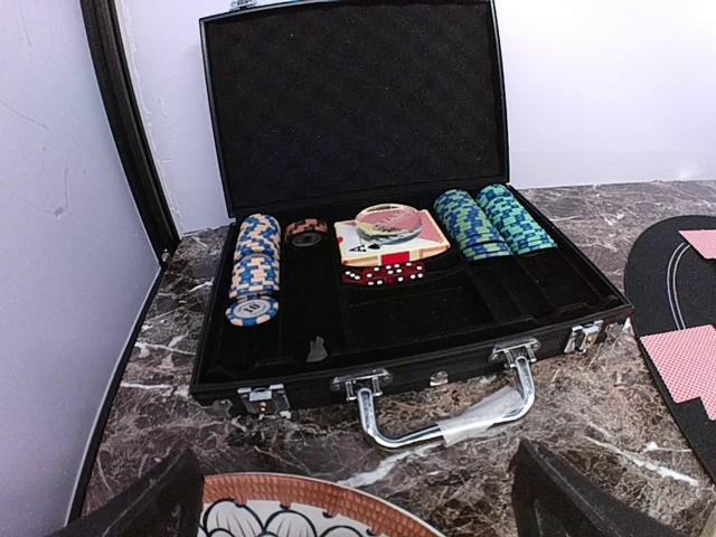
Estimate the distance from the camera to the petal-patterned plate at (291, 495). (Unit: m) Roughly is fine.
0.15 m.
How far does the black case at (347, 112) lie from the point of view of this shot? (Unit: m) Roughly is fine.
0.35 m.
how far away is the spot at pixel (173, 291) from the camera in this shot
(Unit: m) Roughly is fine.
0.34 m.
